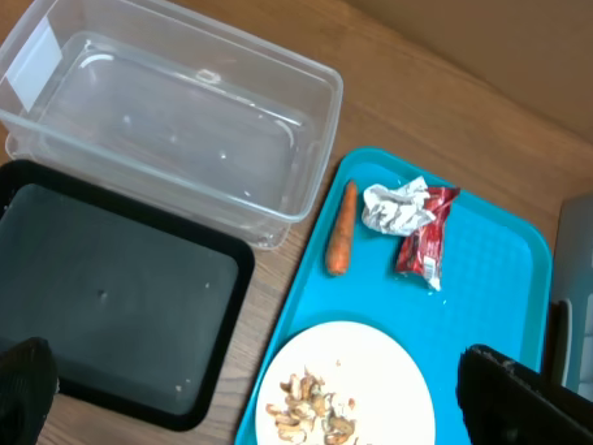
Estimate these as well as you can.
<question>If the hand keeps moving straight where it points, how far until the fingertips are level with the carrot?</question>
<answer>36.5 cm</answer>
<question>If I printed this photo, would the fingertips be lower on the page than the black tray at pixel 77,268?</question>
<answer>Yes</answer>
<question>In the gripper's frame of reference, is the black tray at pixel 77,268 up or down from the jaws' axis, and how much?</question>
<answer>Down by 16.6 cm</answer>
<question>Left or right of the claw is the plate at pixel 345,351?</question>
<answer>Right</answer>
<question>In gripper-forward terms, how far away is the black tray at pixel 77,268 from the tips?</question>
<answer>28.6 cm</answer>
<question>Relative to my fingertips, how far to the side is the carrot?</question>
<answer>Right by 9.9 cm</answer>
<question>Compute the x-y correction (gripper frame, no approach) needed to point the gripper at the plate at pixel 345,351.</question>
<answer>Right by 9.2 cm, down by 26.2 cm</answer>
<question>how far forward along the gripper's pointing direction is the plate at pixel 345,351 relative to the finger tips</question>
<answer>27.1 cm</answer>
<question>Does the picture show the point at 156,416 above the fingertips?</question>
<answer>No</answer>
